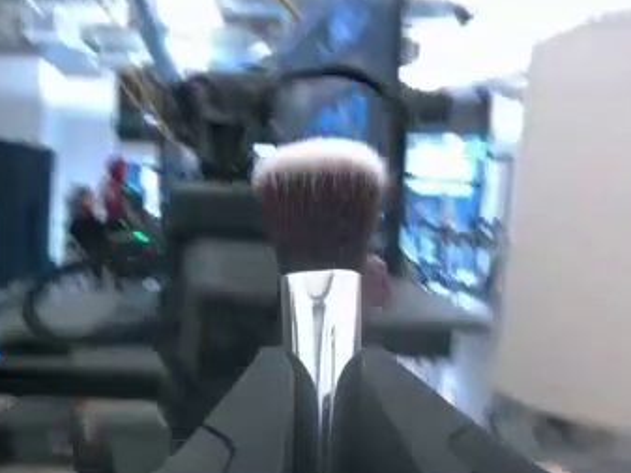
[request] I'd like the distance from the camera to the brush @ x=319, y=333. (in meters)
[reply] around 0.100m
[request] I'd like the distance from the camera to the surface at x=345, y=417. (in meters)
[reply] around 0.091m
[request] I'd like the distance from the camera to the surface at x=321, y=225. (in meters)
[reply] around 0.108m
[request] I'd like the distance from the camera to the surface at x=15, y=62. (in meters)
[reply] around 4.515m
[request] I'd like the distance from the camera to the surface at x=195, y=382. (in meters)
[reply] around 0.239m
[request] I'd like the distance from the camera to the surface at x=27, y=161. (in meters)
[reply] around 4.609m
